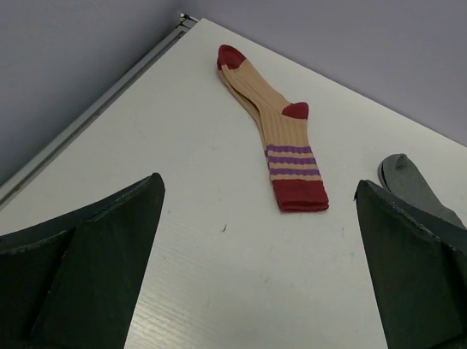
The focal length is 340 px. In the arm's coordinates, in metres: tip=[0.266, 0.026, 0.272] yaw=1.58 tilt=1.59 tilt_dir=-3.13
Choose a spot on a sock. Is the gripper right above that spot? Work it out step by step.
Sock: at (280, 120)
Spot straight below the gripper: (183, 321)
Gap right in the image ≈ 0.097 m
Gap up in the image ≈ 0.297 m
Image right, in the arm's axes = (cos(yaw), sin(yaw)) = (cos(1.58), sin(1.58)) = (-0.009, 1.000)
Image up, in the arm's axes = (-sin(yaw), cos(yaw)) = (-1.000, -0.009)
Move = gap right × image right + gap up × image up = 0.097 × (-0.009, 1.000) + 0.297 × (-1.000, -0.009) = (-0.298, 0.094) m
Target = tip + move = (0.266, 0.026) + (-0.298, 0.094) = (-0.032, 0.120) m
Length of the move = √((-0.298)² + 0.094²) = 0.312 m
Lined up (within 0.02 m)? 0.312 ≥ 0.02, so no
